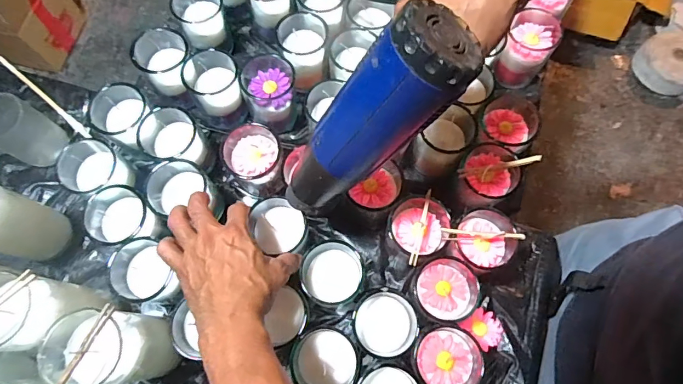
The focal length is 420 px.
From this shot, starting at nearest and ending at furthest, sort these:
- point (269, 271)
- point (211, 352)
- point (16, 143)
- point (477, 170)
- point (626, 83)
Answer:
1. point (211, 352)
2. point (269, 271)
3. point (477, 170)
4. point (16, 143)
5. point (626, 83)

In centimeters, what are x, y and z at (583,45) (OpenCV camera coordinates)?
(86.0, -51.9, 148.3)

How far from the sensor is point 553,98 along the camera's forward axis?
1430 mm

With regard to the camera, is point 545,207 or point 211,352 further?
point 545,207

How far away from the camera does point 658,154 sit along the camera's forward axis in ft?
4.47

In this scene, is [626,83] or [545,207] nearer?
[545,207]

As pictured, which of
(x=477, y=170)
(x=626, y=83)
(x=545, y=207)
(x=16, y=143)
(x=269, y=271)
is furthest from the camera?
(x=626, y=83)

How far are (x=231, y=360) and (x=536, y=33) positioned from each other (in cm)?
56.7

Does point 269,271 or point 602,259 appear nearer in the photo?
point 269,271

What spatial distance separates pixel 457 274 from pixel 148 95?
0.48 meters

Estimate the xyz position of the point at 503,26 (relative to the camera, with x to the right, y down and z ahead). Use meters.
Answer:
(0.125, -0.128, 0.323)

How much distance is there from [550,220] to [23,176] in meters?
1.30

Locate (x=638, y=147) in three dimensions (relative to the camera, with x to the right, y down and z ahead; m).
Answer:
(0.970, -0.144, 1.364)

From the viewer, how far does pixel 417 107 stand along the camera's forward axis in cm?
29.9

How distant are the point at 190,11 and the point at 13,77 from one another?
299 mm

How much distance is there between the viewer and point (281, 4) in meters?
0.61

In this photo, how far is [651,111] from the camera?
1.41 metres

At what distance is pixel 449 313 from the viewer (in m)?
0.47

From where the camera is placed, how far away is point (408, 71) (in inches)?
10.82

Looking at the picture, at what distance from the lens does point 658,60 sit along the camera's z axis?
1.39m

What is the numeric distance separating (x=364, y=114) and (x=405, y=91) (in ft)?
0.13

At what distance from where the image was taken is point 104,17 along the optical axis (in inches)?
60.03

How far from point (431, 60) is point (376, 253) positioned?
1.101 feet
